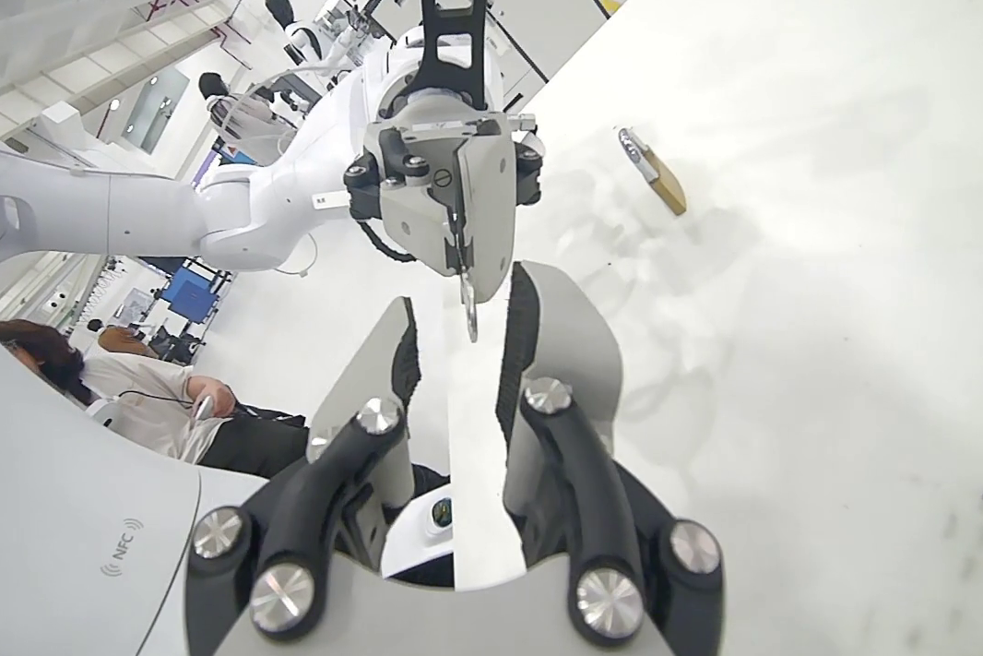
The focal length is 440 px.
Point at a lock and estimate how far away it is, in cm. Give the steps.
Location: (656, 173)
Opposite edges: (622, 128), (685, 212)
Size in the image = √((685 − 622)² + (212 − 128)²) = 105 px
Real size ≈ 6.9 cm
Depth = focal length × real size / size in the image = 440 × 6.9 / 105 = 28.9 cm
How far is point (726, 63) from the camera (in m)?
0.334
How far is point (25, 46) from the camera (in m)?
4.005
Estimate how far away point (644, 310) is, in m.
0.280
